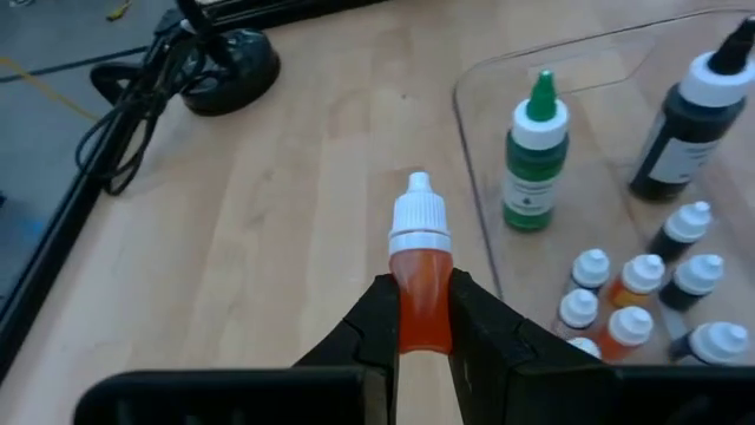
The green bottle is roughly 3.2cm across.
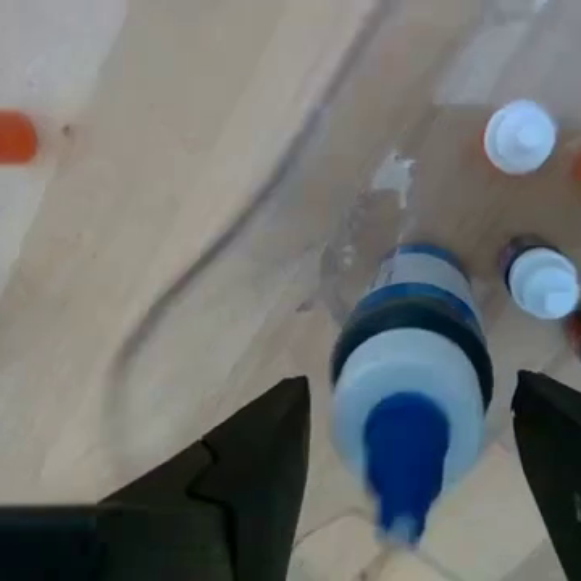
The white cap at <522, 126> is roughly 1.9cm across.
